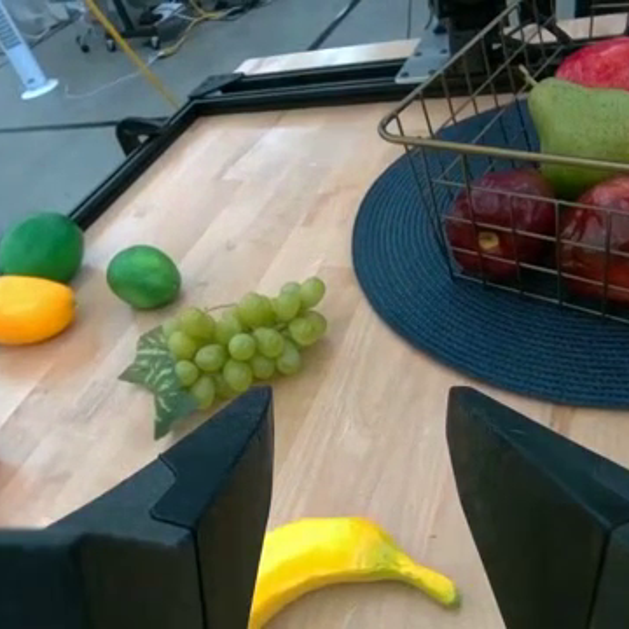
The direction the yellow mango-like fruit at (13, 311) must move sideways to be horizontally centred in the image is right.
To be horizontally centred in the photo, the green pear would need to move left.
Considering only the image's vertical axis, the way the green pear lies from the yellow mango-like fruit at (13, 311) is up.
